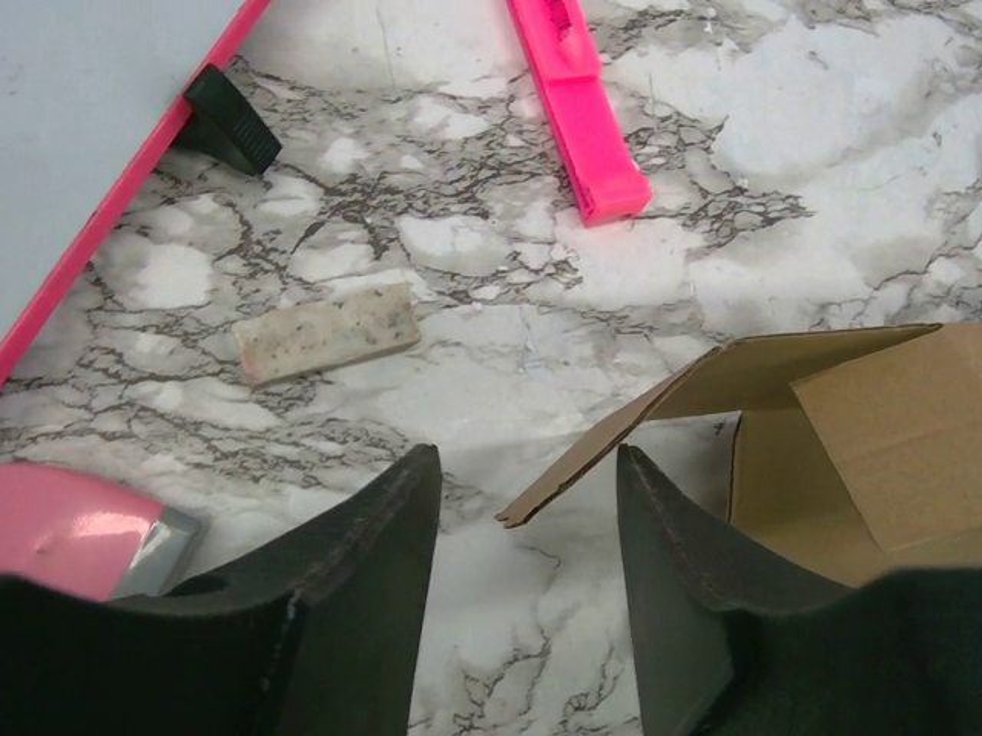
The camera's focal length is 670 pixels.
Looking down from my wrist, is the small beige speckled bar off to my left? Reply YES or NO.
YES
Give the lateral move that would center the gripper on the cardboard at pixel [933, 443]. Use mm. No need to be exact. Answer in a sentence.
The left/right gap between the gripper fingers and the cardboard measures 88 millimetres right.
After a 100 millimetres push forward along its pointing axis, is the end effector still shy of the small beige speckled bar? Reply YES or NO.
NO
